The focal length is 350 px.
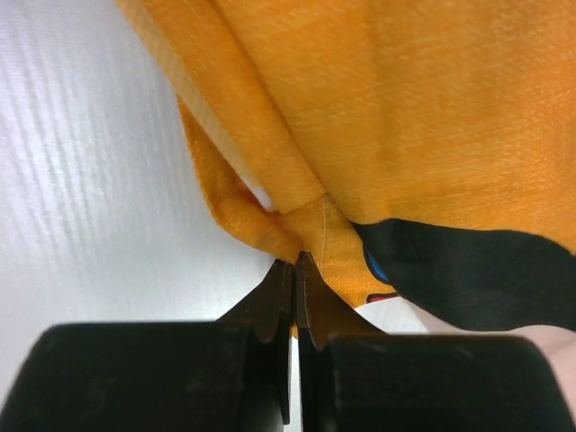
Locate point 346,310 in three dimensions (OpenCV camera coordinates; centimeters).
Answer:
(1.3, 2.3, 8.6)

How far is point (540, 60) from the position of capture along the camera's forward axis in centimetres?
9.0

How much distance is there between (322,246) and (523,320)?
3.60 inches

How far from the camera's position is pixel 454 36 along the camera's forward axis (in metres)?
0.09

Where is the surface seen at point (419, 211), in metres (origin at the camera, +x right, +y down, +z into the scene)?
(0.043, -0.002, 0.118)

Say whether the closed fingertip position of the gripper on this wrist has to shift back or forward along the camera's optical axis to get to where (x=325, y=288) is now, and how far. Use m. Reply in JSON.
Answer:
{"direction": "back", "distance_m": 0.046}

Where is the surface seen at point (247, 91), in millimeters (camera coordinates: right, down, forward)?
(-13, -37, 103)

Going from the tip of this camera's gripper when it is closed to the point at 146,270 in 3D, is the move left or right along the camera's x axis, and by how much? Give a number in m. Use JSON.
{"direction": "left", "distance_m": 0.060}

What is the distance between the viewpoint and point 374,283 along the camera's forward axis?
0.514ft

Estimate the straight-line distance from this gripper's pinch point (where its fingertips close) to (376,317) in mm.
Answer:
59

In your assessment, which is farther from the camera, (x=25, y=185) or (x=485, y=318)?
(x=485, y=318)

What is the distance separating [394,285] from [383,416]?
117 mm

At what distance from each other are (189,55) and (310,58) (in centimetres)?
3.4

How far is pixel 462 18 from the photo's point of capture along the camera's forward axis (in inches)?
3.30

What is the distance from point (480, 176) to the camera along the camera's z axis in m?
0.11

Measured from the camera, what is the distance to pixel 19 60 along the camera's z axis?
0.10m

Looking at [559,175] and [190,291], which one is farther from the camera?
[190,291]

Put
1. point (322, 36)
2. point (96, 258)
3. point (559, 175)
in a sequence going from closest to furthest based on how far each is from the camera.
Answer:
point (322, 36), point (559, 175), point (96, 258)

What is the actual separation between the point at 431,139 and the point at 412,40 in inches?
1.10

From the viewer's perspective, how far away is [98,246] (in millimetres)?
131

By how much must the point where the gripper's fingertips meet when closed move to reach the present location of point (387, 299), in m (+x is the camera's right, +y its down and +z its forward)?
(0.045, 0.021, 0.020)

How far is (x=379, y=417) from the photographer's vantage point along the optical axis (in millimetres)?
29

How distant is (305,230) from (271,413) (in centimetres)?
7.8

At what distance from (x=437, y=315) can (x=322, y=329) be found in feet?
0.29

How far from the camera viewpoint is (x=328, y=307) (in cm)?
8.8

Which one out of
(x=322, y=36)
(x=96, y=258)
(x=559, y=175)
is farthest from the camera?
(x=96, y=258)
